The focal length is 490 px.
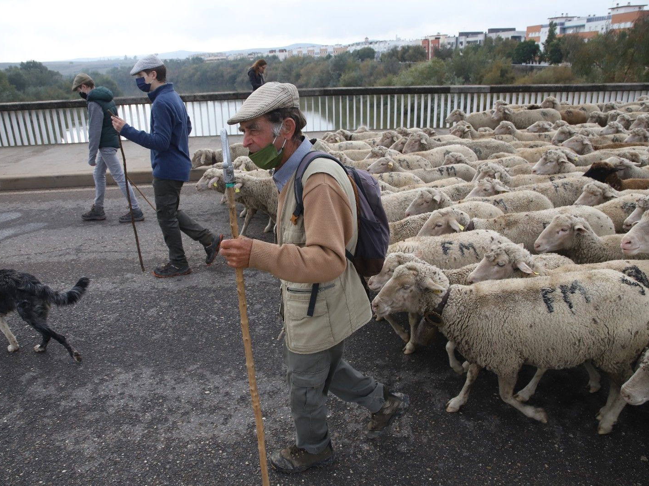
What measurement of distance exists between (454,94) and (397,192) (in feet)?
32.1

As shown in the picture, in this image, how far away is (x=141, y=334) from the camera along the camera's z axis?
4316 mm

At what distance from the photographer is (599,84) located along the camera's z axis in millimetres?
15062

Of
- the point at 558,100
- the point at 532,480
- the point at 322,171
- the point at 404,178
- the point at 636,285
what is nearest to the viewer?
the point at 322,171

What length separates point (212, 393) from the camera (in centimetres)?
351

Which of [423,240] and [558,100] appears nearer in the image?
[423,240]

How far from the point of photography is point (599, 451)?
2.95 metres

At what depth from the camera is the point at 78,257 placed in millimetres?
6061

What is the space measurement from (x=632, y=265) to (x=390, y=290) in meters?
1.97

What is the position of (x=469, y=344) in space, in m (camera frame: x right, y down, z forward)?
(0.97, 0.68, 3.30)

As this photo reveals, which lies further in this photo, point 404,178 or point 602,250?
point 404,178

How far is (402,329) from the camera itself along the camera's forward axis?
4145mm

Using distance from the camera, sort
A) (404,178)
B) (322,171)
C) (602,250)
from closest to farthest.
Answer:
(322,171) → (602,250) → (404,178)

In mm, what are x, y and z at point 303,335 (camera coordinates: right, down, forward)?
(-100, 431, 2270)

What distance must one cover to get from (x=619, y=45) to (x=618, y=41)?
0.34m

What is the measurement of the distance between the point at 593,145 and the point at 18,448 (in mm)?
9372

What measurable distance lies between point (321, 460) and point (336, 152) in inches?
228

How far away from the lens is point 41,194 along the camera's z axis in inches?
356

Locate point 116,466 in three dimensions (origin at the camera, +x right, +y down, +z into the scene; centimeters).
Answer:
(-124, 133, 289)

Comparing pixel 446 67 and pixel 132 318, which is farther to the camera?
pixel 446 67

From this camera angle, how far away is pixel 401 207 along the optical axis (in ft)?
18.9

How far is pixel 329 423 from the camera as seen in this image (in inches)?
126

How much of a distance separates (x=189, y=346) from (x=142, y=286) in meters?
1.46
